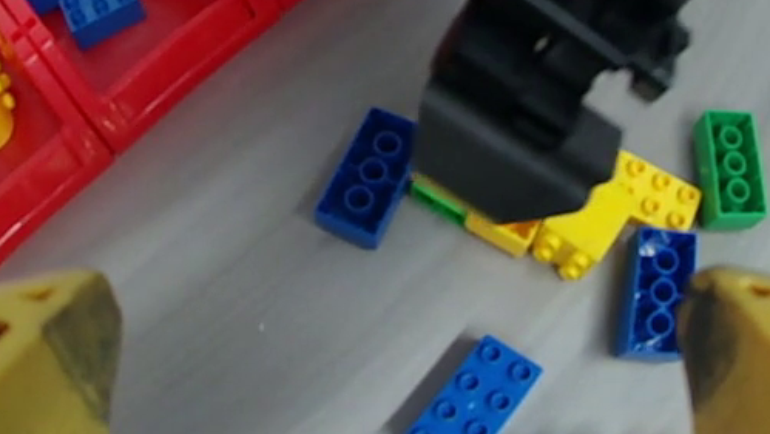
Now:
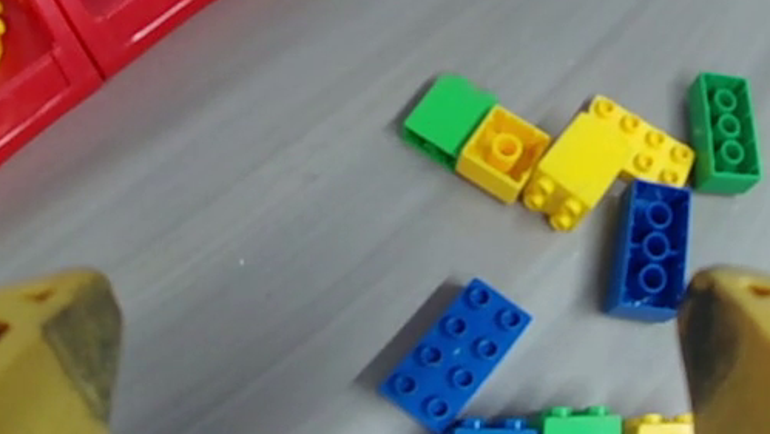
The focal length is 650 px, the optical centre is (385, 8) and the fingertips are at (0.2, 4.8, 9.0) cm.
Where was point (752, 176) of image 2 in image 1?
[758, 214]
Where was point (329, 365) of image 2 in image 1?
[349, 422]
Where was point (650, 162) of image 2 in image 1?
[656, 206]
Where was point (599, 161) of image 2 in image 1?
[606, 210]
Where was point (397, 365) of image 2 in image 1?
[415, 420]
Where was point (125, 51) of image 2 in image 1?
[133, 127]
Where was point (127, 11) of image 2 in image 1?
[132, 87]
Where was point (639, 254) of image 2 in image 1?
[647, 300]
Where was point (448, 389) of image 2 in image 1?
out of view
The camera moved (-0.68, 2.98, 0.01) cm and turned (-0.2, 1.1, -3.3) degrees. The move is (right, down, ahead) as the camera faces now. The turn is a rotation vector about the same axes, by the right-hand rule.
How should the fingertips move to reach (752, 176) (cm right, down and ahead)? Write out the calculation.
In image 1: (758, 214)
Lens distortion: too large to triangulate
Estimated depth ≈ 27.8 cm
Right of the camera ≈ 18.6 cm
Down from the camera ≈ 8.5 cm
From the fingertips = (right, down, depth) - fingertips = (18.6, 8.5, 27.8) - (0.2, 4.8, 9.0) = (18.4, 3.7, 18.8) cm
If I closed now, would that point be between the fingertips? no
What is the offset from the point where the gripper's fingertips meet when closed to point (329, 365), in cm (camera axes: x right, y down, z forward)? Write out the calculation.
In image 1: (349, 422)
Lens distortion: too large to triangulate
Estimated depth ≈ 24.0 cm
Right of the camera ≈ -2.4 cm
Down from the camera ≈ 15.0 cm
From the fingertips = (right, down, depth) - fingertips = (-2.4, 15.0, 24.0) - (0.2, 4.8, 9.0) = (-2.6, 10.2, 15.0) cm
If I closed now, would that point be between the fingertips? no
